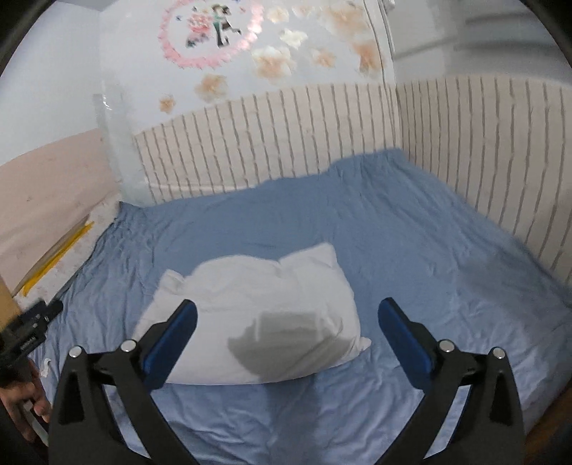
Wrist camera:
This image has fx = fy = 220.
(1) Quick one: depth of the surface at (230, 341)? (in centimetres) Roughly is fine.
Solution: It's about 36 cm away.
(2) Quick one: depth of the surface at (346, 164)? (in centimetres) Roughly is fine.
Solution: It's about 131 cm away.
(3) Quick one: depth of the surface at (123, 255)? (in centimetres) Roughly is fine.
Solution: It's about 93 cm away.
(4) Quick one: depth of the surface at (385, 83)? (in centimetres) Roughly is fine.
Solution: It's about 113 cm away.
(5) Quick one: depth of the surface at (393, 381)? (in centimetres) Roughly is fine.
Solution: It's about 33 cm away.
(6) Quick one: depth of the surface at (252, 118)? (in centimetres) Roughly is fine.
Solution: It's about 125 cm away.
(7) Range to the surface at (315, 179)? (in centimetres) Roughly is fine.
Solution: The depth is 134 cm.
